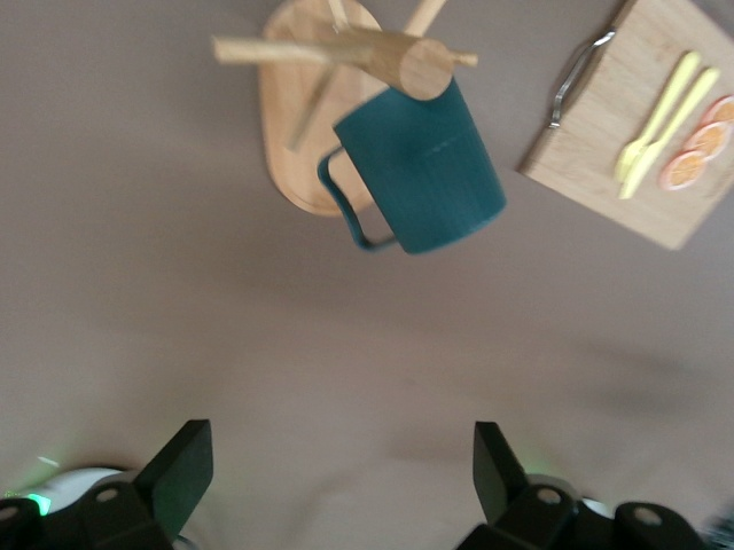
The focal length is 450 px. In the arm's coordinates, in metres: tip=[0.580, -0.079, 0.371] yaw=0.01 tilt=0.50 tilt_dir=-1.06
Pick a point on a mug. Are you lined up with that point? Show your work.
Mug: pixel (416, 151)
Spot straight below the gripper: (272, 173)
Gap right in the image ≈ 0.071 m
Gap up in the image ≈ 0.074 m
Image right, in the arm's axes = (cos(yaw), sin(yaw)) = (cos(0.01), sin(0.01)) = (1.000, 0.010)
Image up, in the arm's axes = (-sin(yaw), cos(yaw)) = (-0.010, 1.000)
Move = gap right × image right + gap up × image up = 0.071 × (1.000, 0.010) + 0.074 × (-0.010, 1.000) = (0.070, 0.075) m
Target = tip + move = (0.580, -0.079) + (0.070, 0.075) = (0.650, -0.004) m
Distance to move = √(0.070² + 0.075²) = 0.103 m
Lined up (within 0.02 m)? 0.103 ≥ 0.02, so no
